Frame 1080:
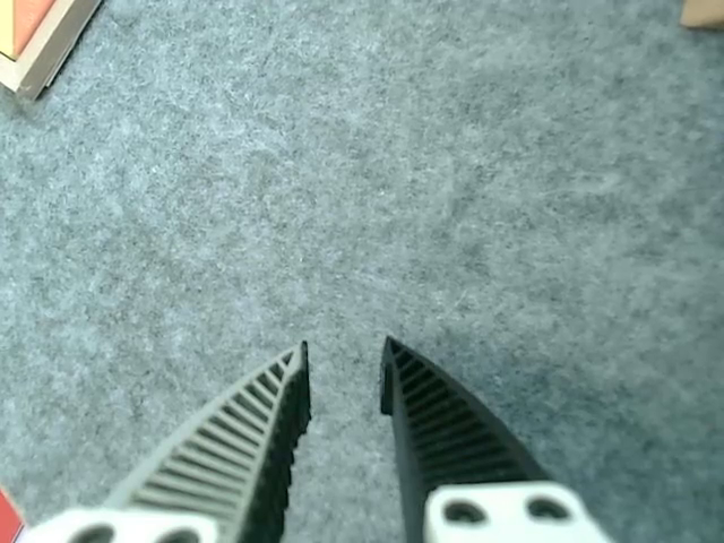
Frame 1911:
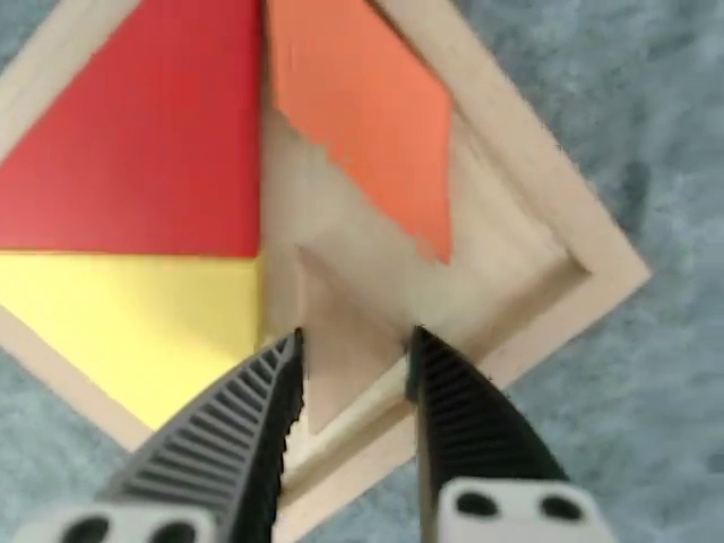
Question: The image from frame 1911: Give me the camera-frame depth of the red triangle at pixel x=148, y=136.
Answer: About 10.7 centimetres.

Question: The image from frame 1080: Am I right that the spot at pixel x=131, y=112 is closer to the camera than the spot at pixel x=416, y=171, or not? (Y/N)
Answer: N.

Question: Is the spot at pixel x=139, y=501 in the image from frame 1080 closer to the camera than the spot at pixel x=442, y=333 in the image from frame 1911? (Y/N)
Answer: Y.

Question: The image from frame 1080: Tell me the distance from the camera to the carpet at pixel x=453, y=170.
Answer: About 15.6 centimetres.

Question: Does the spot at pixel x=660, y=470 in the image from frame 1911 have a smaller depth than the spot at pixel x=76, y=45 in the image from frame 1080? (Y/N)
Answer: Y.

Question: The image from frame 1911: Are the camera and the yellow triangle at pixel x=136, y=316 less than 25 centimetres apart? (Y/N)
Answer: Y.

